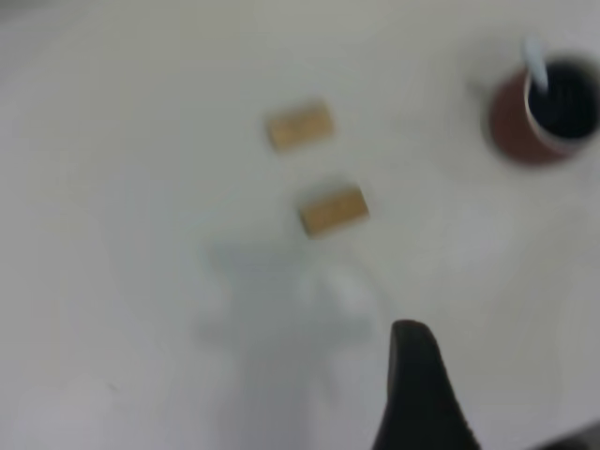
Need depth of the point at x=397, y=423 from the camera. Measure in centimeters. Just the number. 9
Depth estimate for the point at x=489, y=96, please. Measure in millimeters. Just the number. 577
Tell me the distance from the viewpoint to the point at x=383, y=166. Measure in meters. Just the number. 0.57
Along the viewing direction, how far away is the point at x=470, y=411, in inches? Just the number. 22
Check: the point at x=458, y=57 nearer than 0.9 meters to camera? Yep
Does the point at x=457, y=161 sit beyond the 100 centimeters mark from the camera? Nope
